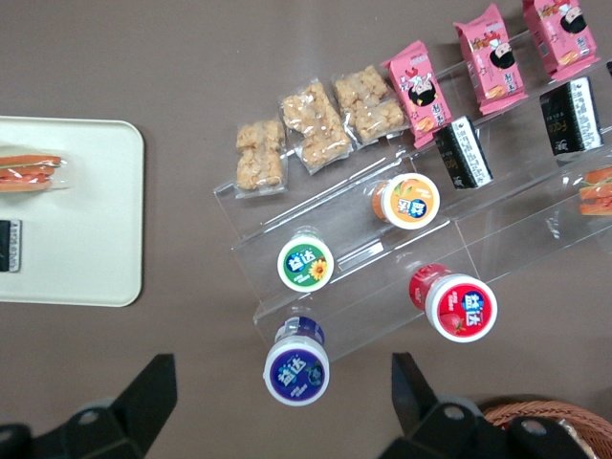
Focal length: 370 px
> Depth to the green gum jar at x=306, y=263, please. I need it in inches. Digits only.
14.2
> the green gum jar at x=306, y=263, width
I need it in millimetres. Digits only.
56
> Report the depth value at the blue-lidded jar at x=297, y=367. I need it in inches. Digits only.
11.9
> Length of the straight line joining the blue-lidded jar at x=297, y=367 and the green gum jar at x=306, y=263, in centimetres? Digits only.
10.0
